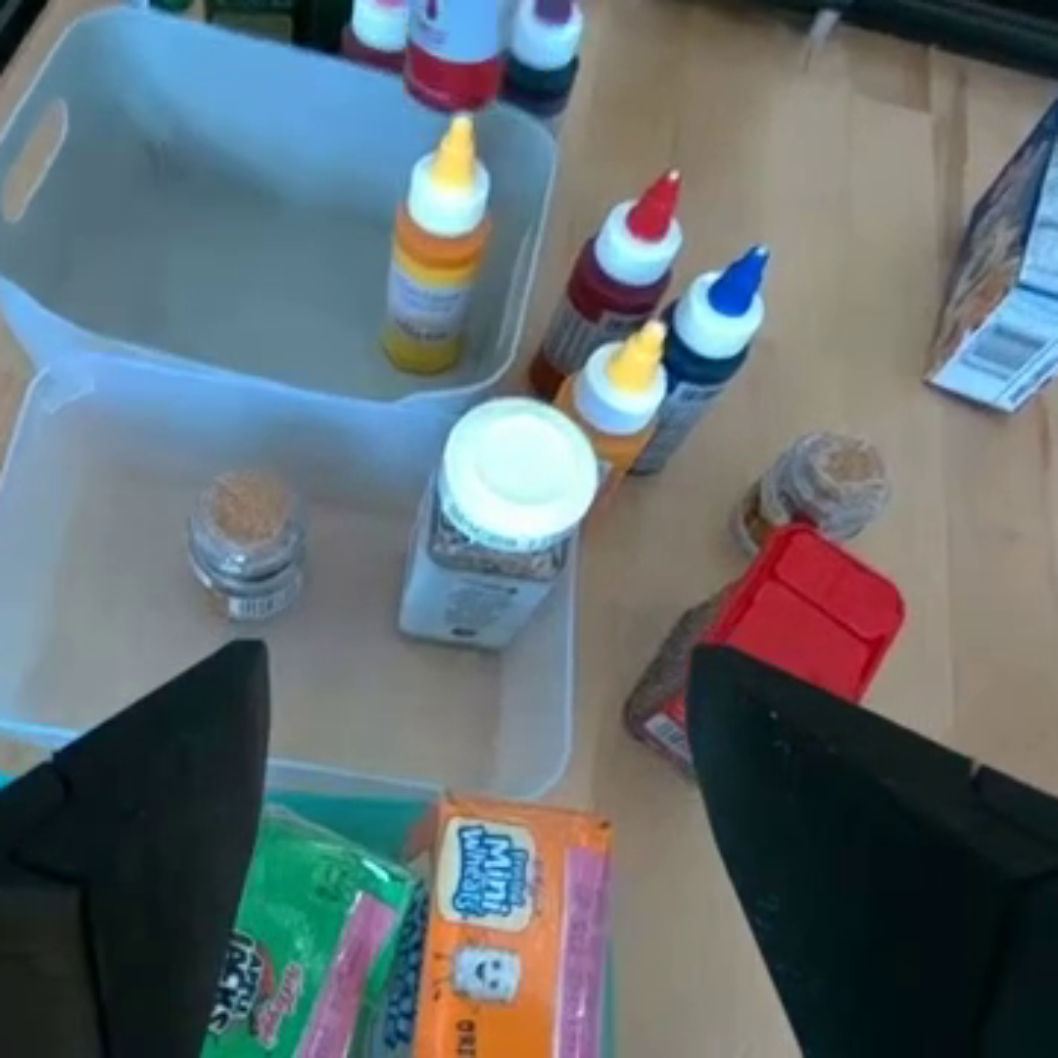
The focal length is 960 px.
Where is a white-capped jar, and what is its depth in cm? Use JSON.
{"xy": [515, 480], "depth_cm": 26.8}
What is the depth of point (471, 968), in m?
0.189
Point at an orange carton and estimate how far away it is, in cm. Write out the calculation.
Pixel: (509, 927)
Endpoints: (407, 924), (606, 939)
Span in the image = √((606 - 407)² + (939 - 924)²) = 200 px
Actual span ≈ 4.2 cm
Distance from the camera = focal length × actual span / span in the image = 960 × 4.2 / 200 = 20.2 cm
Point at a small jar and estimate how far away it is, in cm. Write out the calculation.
Pixel: (248, 512)
Endpoints: (189, 545), (304, 545)
Span in the image = 304 - 189 = 115 px
Actual span ≈ 3.7 cm
Distance from the camera = focal length × actual span / span in the image = 960 × 3.7 / 115 = 30.9 cm
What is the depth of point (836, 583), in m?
0.297
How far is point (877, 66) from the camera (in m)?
0.542
